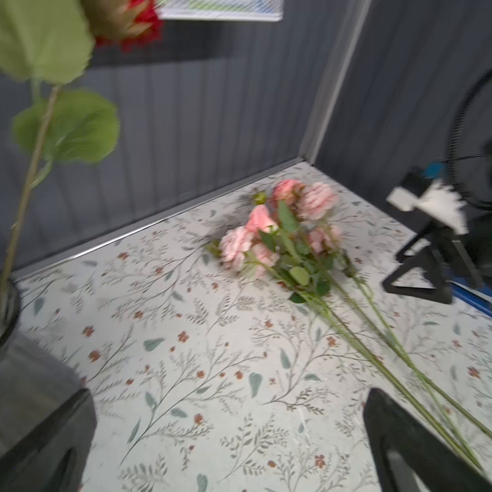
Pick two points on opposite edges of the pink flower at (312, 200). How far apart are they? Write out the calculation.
Real span ≈ 5.7 cm
Edge pixels: (303, 191), (326, 213)
Apparent span = sqrt((326 - 303)^2 + (213 - 191)^2) = 32 px
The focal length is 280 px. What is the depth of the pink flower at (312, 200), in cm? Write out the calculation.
Depth = focal length * real span / apparent span = 280 * 5.7 / 32 = 49.9 cm
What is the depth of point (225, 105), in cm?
58.4
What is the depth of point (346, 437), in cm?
36.7
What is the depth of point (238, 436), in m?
0.353
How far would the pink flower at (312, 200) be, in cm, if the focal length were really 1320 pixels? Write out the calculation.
Depth = focal length * real span / apparent span = 1320 * 5.7 / 32 = 235.1 cm
